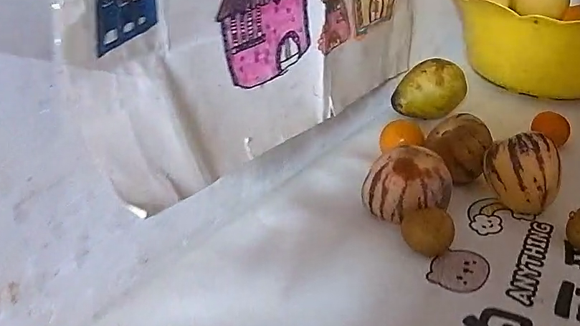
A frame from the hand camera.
[request] Suppose a robot must pull the small orange near (401, 130), not push it, so it lines up with the image centre. Which side of the small orange near (401, 130) should the gripper hold, right or left?
[reply] left
[request] To reach the yellow bowl near (536, 55) from the image centre, should the gripper move away from or towards the image's left edge?
[reply] away from
